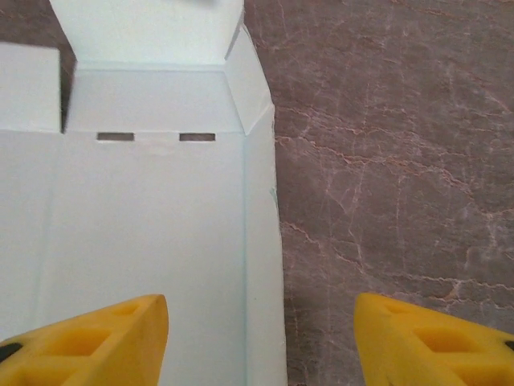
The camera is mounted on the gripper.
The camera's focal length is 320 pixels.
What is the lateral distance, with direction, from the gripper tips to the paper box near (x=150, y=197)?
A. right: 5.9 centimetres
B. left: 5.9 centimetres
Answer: B
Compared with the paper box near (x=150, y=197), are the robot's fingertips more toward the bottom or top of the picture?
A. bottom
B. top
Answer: A
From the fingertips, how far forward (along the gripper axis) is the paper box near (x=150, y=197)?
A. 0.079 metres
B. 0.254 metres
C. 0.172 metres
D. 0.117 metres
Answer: A
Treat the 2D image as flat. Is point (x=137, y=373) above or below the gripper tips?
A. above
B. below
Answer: B
